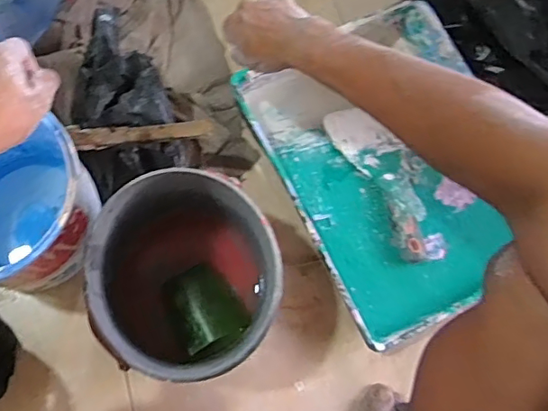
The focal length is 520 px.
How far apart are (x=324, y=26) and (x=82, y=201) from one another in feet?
1.012

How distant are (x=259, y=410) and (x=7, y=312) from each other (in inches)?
12.33

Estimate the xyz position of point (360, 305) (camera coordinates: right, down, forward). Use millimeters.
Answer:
(93, 109, 639)

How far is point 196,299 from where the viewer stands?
57.7 centimetres

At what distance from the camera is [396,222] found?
25.68 inches

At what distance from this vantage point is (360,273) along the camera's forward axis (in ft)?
2.137

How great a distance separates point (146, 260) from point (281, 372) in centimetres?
30.2

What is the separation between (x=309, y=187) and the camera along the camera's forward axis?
0.656m

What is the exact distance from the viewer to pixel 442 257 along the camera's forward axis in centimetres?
66.5

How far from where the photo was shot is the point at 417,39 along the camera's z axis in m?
0.704

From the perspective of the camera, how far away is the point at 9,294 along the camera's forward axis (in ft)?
1.983

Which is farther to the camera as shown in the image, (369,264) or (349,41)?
(369,264)

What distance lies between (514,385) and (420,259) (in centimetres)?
32.3

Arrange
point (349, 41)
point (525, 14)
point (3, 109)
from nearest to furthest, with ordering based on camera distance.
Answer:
1. point (3, 109)
2. point (349, 41)
3. point (525, 14)

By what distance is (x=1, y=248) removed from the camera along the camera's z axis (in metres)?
0.600

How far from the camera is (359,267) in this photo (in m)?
0.652

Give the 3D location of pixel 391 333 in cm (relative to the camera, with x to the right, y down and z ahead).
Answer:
(12.5, 13.8, 63.7)

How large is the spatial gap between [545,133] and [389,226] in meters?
0.353

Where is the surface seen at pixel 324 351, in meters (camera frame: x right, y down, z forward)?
(0.051, 0.163, 0.645)

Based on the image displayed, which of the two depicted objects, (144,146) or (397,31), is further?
(397,31)

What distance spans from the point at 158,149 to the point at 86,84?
0.384 feet

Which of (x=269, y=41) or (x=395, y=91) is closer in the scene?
(x=395, y=91)

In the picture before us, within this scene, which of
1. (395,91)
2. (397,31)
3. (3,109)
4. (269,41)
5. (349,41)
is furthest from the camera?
(397,31)
